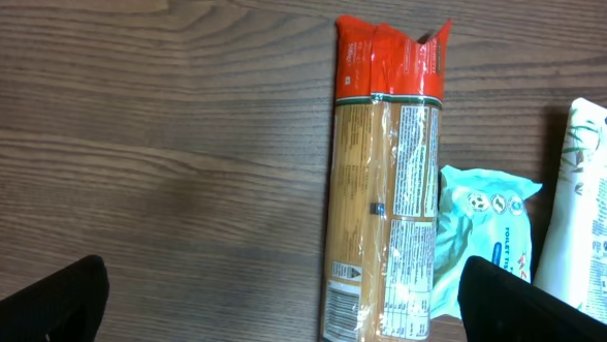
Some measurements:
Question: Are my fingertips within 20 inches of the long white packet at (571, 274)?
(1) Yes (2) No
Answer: (1)

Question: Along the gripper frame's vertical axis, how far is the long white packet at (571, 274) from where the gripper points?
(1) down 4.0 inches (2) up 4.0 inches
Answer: (1)

